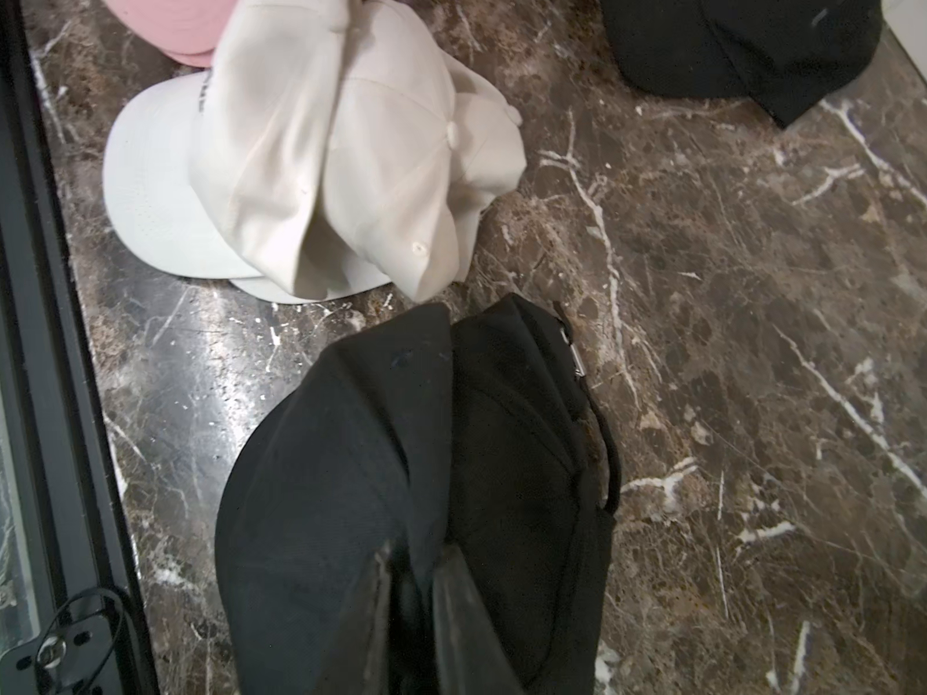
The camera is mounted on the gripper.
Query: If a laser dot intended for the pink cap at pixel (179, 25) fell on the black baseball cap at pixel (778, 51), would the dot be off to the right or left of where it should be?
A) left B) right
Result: B)
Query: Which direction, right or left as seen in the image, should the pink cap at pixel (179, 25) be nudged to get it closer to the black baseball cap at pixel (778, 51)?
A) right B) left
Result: A)
